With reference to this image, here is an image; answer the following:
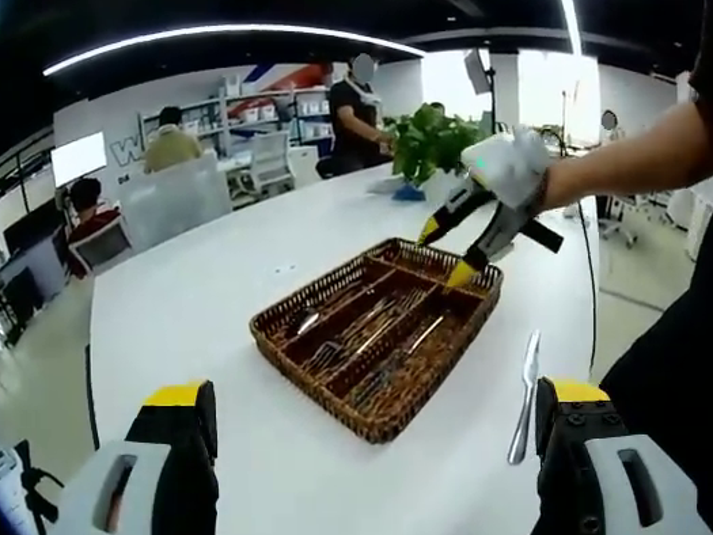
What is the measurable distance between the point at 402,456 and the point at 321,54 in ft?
20.428

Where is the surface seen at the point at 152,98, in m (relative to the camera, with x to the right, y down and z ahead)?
(-3.527, -2.855, 3.327)

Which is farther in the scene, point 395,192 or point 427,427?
point 395,192

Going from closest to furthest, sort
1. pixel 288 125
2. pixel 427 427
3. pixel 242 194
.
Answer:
pixel 427 427, pixel 242 194, pixel 288 125

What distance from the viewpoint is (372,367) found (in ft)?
1.192

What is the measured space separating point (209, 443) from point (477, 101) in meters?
5.686

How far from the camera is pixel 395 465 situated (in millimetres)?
245

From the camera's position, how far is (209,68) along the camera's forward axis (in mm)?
3603

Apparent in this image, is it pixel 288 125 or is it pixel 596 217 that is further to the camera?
pixel 288 125

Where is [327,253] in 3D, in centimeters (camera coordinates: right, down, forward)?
(-6.7, -3.4, 67.7)

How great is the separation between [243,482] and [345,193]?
1047 millimetres

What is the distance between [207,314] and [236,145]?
496.3 cm

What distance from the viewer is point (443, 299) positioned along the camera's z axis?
44.2 cm

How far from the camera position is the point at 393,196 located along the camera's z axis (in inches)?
41.19

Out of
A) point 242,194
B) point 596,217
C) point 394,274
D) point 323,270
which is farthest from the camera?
point 242,194

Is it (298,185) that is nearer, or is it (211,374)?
(211,374)

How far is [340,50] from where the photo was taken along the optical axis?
4.583 metres

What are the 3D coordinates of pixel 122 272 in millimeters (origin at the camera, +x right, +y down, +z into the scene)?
(-774, 20, 715)

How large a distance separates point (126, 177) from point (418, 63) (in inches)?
234.62

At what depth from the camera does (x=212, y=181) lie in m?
1.055

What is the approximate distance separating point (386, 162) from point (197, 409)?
69.88 inches

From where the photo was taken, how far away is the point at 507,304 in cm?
44.9

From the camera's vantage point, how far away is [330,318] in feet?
1.345
